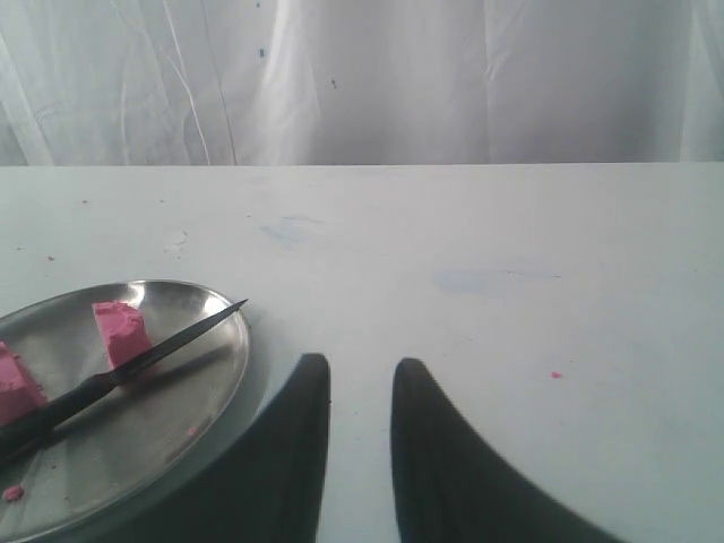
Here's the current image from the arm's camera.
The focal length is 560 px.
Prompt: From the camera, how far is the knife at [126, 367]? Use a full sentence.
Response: The range from the camera to the knife at [126, 367] is 15.9 inches.

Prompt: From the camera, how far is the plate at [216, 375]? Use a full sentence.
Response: The range from the camera to the plate at [216, 375] is 15.9 inches.

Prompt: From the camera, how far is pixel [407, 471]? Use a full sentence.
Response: The range from the camera to pixel [407, 471] is 3.4 inches.

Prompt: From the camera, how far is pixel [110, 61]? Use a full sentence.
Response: The range from the camera to pixel [110, 61] is 32.3 inches.

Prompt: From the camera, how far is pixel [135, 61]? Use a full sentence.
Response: The range from the camera to pixel [135, 61] is 31.8 inches.

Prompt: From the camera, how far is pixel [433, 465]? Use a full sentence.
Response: The range from the camera to pixel [433, 465] is 3.0 inches.

